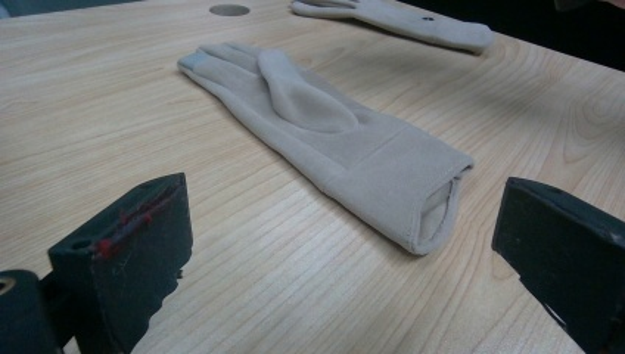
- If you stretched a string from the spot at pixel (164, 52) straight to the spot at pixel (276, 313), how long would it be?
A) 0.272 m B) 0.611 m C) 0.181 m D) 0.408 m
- A
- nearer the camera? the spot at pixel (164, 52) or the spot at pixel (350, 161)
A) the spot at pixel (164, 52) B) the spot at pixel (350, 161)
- B
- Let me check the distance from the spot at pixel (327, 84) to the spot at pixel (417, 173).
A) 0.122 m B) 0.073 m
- A
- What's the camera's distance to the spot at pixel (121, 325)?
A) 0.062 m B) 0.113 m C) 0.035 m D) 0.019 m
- A
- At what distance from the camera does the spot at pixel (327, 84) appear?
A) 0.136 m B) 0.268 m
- B
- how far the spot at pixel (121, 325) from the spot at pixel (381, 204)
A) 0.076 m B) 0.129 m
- B
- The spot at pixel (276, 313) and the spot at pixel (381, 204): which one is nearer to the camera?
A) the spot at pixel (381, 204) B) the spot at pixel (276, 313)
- B
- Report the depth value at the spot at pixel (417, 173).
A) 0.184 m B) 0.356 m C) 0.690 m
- A
